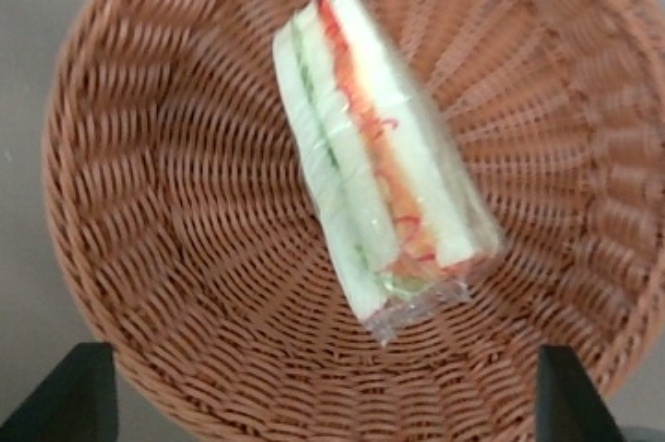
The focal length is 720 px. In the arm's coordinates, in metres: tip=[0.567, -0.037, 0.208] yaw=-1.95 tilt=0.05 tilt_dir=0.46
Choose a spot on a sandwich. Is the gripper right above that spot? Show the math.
Sandwich: at (378, 153)
Spot straight below the gripper: (359, 240)
Gap right in the image ~ 0.007 m
Gap up in the image ~ 0.029 m
Image right, in the arm's axes = (cos(yaw), sin(yaw)) = (cos(-1.95), sin(-1.95)) = (-0.370, -0.929)
Image up, in the arm's axes = (-sin(yaw), cos(yaw)) = (0.929, -0.370)
Move = gap right * image right + gap up * image up = 0.007 * (-0.370, -0.929) + 0.029 * (0.929, -0.370) = (0.024, -0.017) m
Target = tip + move = (0.567, -0.037) + (0.024, -0.017) = (0.591, -0.054) m
Length of the move = sqrt(0.024**2 + (-0.017)**2) = 0.029 m
Lined up (within 0.02 m)? 0.029 >= 0.02, so no
